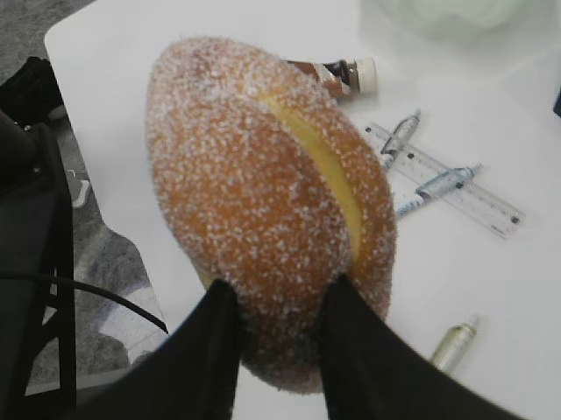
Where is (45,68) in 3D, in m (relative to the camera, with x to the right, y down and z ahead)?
(-1.072, -0.566, 1.958)

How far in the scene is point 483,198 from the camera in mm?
377

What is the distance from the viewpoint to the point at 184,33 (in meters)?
0.602

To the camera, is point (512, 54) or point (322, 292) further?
point (512, 54)

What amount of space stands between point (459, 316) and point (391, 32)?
327mm

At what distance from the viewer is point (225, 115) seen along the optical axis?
0.104 meters

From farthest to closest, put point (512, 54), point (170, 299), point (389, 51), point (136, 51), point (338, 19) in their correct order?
point (136, 51) > point (338, 19) > point (389, 51) > point (512, 54) > point (170, 299)

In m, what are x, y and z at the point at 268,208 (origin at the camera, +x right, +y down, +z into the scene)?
(-0.003, 0.003, 0.097)

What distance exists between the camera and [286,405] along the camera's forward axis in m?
0.333

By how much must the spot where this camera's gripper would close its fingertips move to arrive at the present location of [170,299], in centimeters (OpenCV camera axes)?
(-10.4, 7.4, 28.4)

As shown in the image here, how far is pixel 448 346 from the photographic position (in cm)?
32.3

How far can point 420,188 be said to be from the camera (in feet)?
1.298

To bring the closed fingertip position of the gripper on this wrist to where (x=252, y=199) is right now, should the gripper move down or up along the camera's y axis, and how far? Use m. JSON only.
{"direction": "up", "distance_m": 0.024}

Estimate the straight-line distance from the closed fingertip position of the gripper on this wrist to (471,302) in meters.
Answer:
0.268

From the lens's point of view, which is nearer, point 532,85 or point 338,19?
point 532,85

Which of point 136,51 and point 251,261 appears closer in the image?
point 251,261

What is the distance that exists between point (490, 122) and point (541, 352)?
209 mm

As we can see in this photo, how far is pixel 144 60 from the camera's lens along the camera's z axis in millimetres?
596

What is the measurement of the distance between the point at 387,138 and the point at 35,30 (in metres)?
2.436

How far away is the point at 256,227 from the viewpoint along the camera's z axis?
9.7 cm

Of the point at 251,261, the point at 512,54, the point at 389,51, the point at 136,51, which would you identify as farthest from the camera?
the point at 136,51

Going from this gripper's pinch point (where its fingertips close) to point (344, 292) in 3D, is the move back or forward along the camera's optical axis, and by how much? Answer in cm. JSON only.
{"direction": "back", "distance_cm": 2.0}

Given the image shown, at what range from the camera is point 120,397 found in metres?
0.065

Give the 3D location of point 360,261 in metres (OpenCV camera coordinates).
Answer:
(0.019, 0.017, 0.107)

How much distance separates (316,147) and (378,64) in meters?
0.414

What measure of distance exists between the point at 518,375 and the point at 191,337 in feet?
1.001

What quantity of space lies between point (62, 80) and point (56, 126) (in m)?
1.413
